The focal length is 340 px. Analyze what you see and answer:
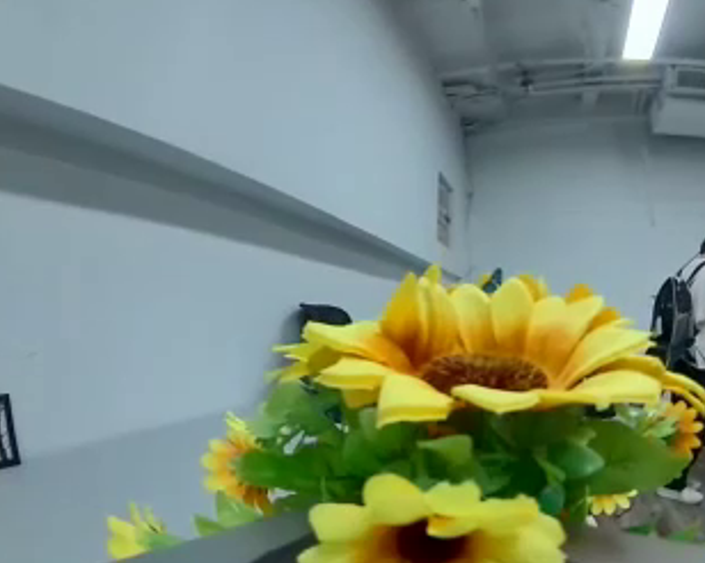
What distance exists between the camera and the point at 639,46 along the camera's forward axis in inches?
57.45

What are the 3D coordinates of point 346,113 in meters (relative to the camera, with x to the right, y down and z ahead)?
(-0.036, -0.729, 1.453)

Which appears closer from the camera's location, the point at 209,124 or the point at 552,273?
the point at 209,124

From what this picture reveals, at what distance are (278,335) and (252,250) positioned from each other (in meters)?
0.329

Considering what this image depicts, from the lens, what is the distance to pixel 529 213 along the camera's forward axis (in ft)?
9.488

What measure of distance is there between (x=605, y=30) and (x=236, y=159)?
266.5 centimetres

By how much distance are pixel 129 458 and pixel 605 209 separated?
348.8 centimetres

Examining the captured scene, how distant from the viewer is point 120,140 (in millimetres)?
736

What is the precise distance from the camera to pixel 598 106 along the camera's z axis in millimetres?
2583

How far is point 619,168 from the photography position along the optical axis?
8.198 ft

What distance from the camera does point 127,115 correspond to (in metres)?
0.690

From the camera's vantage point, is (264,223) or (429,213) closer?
(264,223)

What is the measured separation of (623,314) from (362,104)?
8.627ft

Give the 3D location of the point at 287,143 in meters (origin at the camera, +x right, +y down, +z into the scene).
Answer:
(-0.222, -0.464, 1.143)

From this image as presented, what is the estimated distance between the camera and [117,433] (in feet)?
2.496

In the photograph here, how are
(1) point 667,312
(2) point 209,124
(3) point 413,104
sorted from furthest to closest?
(3) point 413,104 → (1) point 667,312 → (2) point 209,124

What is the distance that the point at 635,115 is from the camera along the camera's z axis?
95.04 inches

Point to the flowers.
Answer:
(479,374)
